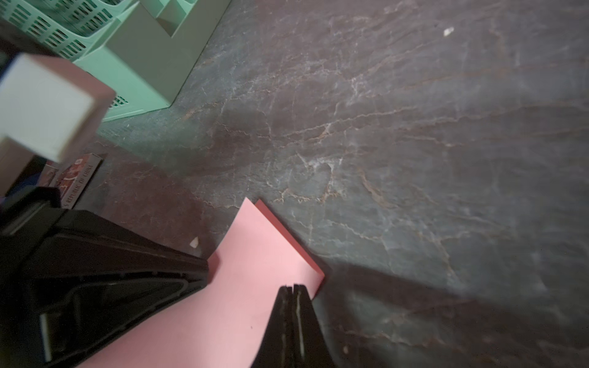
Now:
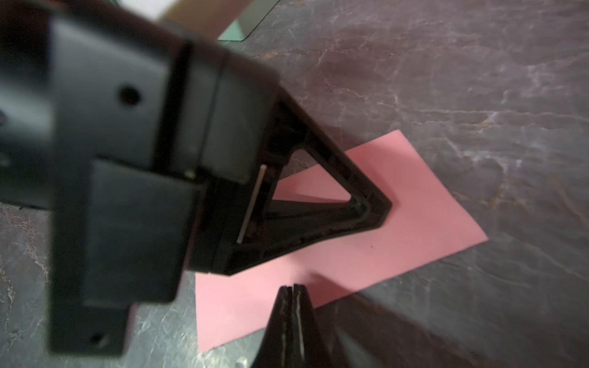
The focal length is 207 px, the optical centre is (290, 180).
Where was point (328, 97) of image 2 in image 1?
[226, 141]
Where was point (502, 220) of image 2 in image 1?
[328, 210]
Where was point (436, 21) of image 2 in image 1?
[298, 54]
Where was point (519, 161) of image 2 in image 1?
[341, 159]
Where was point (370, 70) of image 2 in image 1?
[254, 110]
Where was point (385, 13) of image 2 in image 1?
[266, 55]
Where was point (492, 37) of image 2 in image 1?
[332, 59]
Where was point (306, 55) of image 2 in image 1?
[213, 108]
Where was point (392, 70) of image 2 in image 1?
[268, 106]
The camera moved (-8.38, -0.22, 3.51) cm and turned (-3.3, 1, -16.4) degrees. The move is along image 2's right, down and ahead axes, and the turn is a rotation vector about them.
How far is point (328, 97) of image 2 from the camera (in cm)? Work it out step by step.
In image 1: (226, 141)
Lens distortion: small, but non-square pixels can throw off triangulation
Estimated depth ≈ 16.8 cm
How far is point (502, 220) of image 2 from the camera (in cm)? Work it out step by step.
In image 1: (328, 210)
Lens distortion: small
With the camera's turn undone = (328, 210) rotated by (3.3, -1, 16.4) degrees = (316, 207)
Disparity in x = 316 − 502 = -186 px
Pixels from centre = 316 − 290 = 26 px
Depth = (focal length × move right − pixels from centre × move ahead) / disparity = (207 × (-8.38) − 26 × 3.51) / (-186) = (-1734.66 − 91.26) / (-186) = -1825.92 / (-186) = 9.8 cm
